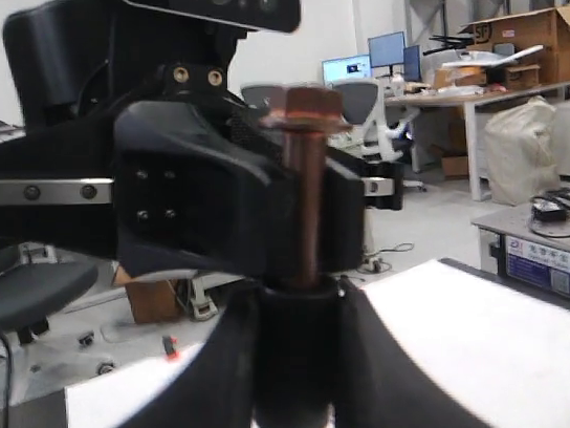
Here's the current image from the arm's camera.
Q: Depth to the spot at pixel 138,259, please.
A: Roughly 0.5 feet.
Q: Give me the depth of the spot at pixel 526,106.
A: Roughly 9.2 feet.
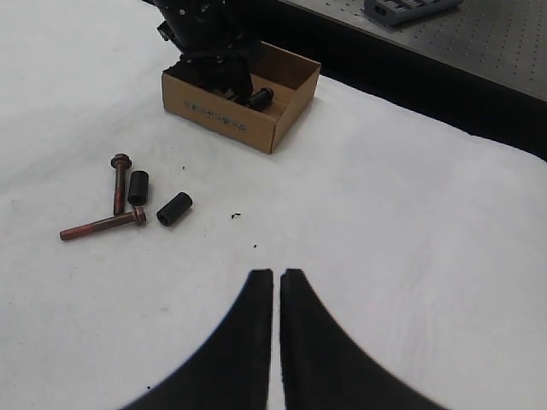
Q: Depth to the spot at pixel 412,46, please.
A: Roughly 2.0 feet.
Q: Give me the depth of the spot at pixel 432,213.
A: Roughly 1.5 feet.
